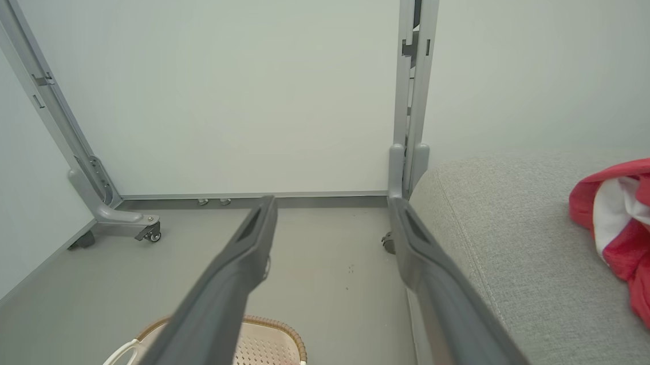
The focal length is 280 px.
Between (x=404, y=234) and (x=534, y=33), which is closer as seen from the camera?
(x=404, y=234)

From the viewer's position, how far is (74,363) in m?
0.573

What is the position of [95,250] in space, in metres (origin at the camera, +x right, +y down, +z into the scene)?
(-0.731, 0.218, 0.870)

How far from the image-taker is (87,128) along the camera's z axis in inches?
33.26

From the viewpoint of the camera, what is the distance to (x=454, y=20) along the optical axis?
0.621m

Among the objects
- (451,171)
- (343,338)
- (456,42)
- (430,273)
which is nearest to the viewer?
(430,273)

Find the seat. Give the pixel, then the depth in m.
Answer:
(536, 259), 0.287 m

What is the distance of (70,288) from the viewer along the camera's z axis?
29.50 inches

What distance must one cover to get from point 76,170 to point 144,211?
0.279 metres

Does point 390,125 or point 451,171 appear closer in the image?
point 451,171

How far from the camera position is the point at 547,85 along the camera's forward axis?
0.672 m

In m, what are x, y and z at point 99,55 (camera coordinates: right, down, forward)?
(-0.603, -0.339, 0.723)

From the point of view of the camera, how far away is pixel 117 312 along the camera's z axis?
26.54 inches

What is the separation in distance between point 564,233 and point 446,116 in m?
0.495

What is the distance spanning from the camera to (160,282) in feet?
2.440

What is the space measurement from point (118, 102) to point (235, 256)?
3.102 feet

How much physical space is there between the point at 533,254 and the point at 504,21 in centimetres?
56.7

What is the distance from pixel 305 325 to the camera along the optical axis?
611 mm
